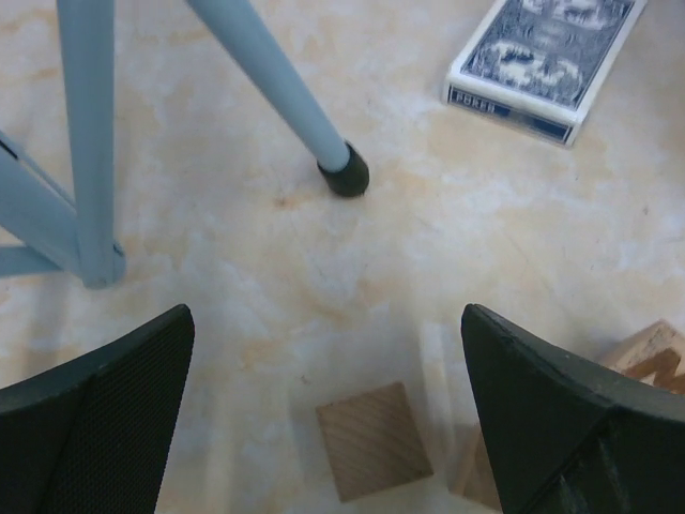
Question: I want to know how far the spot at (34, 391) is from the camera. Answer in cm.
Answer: It's roughly 7.8 centimeters from the lens.

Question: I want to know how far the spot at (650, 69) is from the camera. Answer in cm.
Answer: It's roughly 23.3 centimeters from the lens.

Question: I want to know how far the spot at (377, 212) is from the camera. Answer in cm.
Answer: It's roughly 21.2 centimeters from the lens.

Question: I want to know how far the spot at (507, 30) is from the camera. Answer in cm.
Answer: It's roughly 22.8 centimeters from the lens.

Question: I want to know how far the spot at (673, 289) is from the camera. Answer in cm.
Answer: It's roughly 18.6 centimeters from the lens.

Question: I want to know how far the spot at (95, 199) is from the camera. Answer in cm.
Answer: It's roughly 14.1 centimeters from the lens.

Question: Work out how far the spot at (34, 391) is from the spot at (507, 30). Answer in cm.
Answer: My estimate is 24.2 centimeters.

